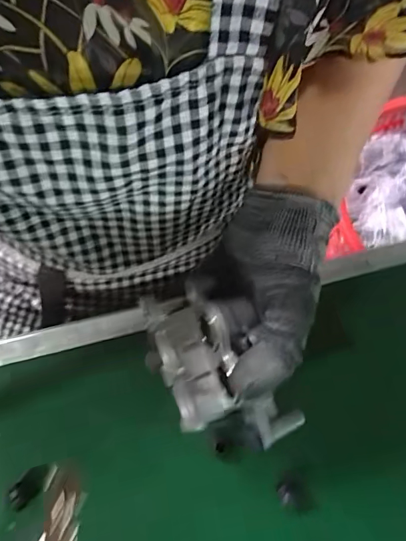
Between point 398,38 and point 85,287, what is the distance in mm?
294

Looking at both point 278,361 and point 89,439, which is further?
point 89,439

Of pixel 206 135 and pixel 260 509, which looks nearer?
pixel 206 135

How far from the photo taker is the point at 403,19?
19.5cm

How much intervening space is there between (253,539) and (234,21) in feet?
1.163

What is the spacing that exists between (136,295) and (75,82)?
0.777 ft

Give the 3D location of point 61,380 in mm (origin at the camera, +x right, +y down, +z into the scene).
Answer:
(-119, 91, 334)

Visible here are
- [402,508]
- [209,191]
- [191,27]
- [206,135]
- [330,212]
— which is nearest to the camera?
[191,27]

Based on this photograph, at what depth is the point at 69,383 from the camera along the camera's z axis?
33.6cm

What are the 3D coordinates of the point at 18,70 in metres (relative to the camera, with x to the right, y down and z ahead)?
(-0.085, -0.092, 0.174)

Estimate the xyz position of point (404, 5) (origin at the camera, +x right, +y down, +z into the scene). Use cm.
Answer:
(9.6, -12.7, 18.9)

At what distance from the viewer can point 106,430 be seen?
1.103ft

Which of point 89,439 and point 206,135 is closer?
point 206,135

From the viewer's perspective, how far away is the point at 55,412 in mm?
324

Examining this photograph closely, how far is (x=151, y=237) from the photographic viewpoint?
0.288 metres

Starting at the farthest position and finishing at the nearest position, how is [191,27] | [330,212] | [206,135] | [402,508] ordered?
1. [402,508]
2. [330,212]
3. [206,135]
4. [191,27]

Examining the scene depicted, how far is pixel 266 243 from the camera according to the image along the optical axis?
23.2cm

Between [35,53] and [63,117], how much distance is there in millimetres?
28

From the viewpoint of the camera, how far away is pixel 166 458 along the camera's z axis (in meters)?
0.341

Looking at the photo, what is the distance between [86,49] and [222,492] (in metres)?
0.333

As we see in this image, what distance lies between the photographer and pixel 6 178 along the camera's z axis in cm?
19.8

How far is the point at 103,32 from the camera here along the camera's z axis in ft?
0.532

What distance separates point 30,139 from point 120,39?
6.4 centimetres
